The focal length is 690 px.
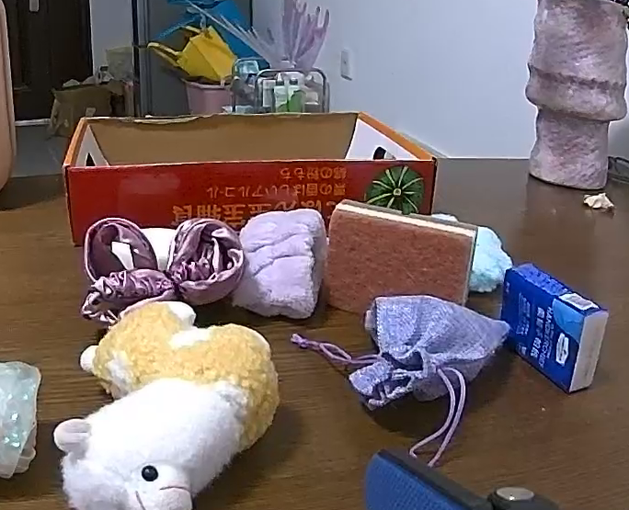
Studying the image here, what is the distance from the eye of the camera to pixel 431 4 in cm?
161.0

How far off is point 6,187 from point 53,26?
4373 millimetres

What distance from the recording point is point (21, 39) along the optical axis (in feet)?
14.646

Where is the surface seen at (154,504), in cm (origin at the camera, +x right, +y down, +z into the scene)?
(-6.2, 10.1, 25.9)

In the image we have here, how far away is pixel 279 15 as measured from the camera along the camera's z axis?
9.157ft

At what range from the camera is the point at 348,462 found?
33.8cm

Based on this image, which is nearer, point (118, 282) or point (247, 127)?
point (118, 282)

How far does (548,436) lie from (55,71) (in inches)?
194.00

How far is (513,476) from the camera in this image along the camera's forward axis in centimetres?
33.4

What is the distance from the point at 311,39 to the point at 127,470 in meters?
2.374

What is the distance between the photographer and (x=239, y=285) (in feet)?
1.514

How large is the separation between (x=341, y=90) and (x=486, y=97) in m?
0.853

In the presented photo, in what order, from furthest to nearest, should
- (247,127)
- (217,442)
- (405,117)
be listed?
(405,117) → (247,127) → (217,442)

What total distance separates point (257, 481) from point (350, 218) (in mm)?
208

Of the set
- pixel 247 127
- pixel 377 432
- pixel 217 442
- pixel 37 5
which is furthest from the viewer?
pixel 37 5

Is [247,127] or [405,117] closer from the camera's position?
[247,127]

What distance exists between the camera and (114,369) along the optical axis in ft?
1.105

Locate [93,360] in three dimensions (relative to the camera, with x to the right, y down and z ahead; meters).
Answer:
(-0.118, 0.057, 0.353)

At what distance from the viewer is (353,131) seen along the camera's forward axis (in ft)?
2.741

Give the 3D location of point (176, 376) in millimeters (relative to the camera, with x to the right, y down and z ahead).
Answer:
(-62, 55, 306)

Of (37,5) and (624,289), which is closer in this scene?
(624,289)

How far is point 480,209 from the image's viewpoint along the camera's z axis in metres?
0.741

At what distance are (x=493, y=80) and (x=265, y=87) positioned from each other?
102.1 cm
